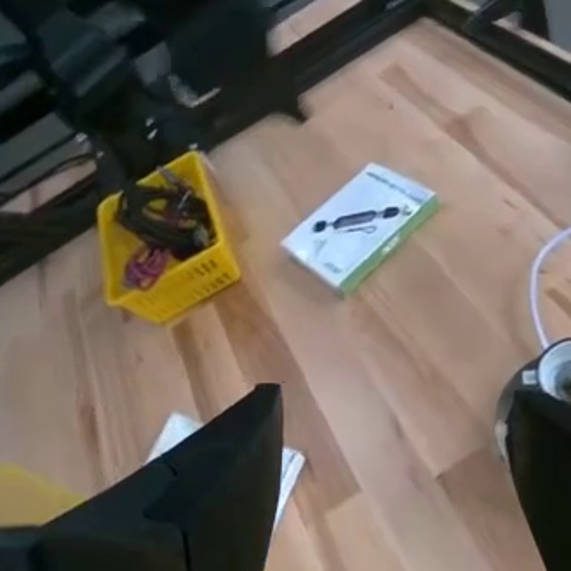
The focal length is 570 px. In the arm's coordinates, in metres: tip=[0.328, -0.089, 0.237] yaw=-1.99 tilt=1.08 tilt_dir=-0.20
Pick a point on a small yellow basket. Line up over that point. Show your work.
Small yellow basket: at (195, 277)
Spot straight below the gripper: below the picture
Offset right in the picture ~ -0.234 m
Offset up in the picture ~ 0.275 m
Picture right, in the arm's axes = (cos(yaw), sin(yaw)) = (cos(-1.99), sin(-1.99)) = (-0.407, -0.913)
Picture up, in the arm's axes = (-sin(yaw), cos(yaw)) = (0.913, -0.407)
Move = offset right * picture right + offset up * picture up = -0.234 * (-0.407, -0.913) + 0.275 * (0.913, -0.407) = (0.346, 0.102) m
Goal = tip + move = (0.328, -0.089) + (0.346, 0.102) = (0.674, 0.013) m
Distance to move = sqrt(0.346**2 + 0.102**2) = 0.361 m
Lined up before moving (within 0.02 m)? 0.361 >= 0.02, so no
